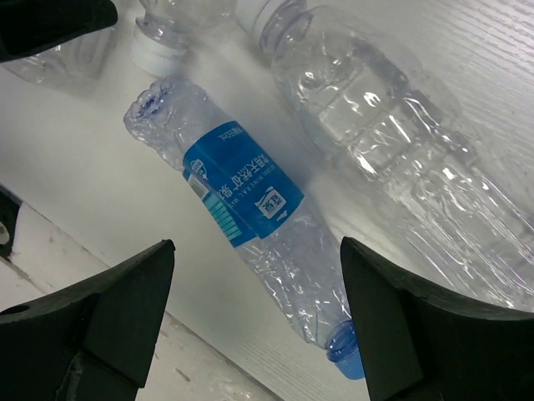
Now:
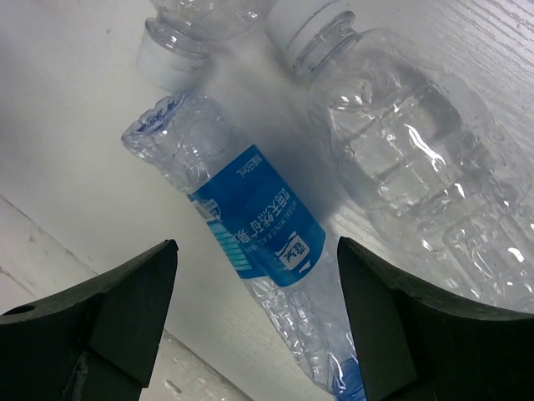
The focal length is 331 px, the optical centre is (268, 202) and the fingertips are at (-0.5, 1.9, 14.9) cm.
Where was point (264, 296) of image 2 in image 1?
[255, 260]
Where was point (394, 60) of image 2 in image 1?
[342, 32]
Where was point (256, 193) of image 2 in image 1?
[236, 154]
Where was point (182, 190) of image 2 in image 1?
[177, 167]
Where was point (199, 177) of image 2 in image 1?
[187, 143]
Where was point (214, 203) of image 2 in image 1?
[200, 162]
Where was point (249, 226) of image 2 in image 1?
[230, 181]
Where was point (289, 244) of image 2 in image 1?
[267, 196]
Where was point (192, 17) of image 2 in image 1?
[175, 17]
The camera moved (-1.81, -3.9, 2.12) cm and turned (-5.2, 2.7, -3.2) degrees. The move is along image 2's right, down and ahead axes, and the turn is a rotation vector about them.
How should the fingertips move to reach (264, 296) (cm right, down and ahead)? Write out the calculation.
Match in image 1: (255, 260)
Lens distortion: small
Without the rotation = (255, 260) rotated by (5.2, -2.7, 3.2) degrees = (237, 228)
Disparity in y = 228 - 296 = -68 px
Pixels from centre = 228 - 202 = 26 px
Depth = (focal length · move down - pixels from centre · move ahead) / disparity = (331 · (-3.9) - 26 · 2.12) / (-68) = (-1290.9 - 55.12) / (-68) = -1346.02 / (-68) = 19.8 cm
Right of the camera = (x - centre x) · depth / focal length = (264 - 268) · 19.8 / 331 = -0.2 cm
Down from the camera = (y - centre y) · depth / focal length = (296 - 202) · 19.8 / 331 = 5.6 cm
Offset = (right, down, depth) - fingertips = (-0.2, 5.6, 19.8) - (-0.5, 1.9, 14.9) = (0.3, 3.7, 4.9) cm
Between the fingers? no
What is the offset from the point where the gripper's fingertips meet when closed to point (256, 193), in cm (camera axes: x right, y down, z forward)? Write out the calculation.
Match in image 1: (236, 154)
Lens distortion: small
Without the rotation = (236, 154) rotated by (5.2, -2.7, 3.2) degrees = (223, 120)
Disparity in y = 120 - 193 = -73 px
Pixels from centre = 120 - 202 = -82 px
Depth = (focal length · move down - pixels from centre · move ahead) / disparity = (331 · (-3.9) - (-82) · 2.12) / (-73) = (-1290.9 - (-173.84)) / (-73) = -1117.06 / (-73) = 15.3 cm
Right of the camera = (x - centre x) · depth / focal length = (256 - 268) · 15.3 / 331 = -0.6 cm
Down from the camera = (y - centre y) · depth / focal length = (193 - 202) · 15.3 / 331 = -0.4 cm
Offset = (right, down, depth) - fingertips = (-0.6, -0.4, 15.3) - (-0.5, 1.9, 14.9) = (-0.1, -2.3, 0.4) cm
Between the fingers? no
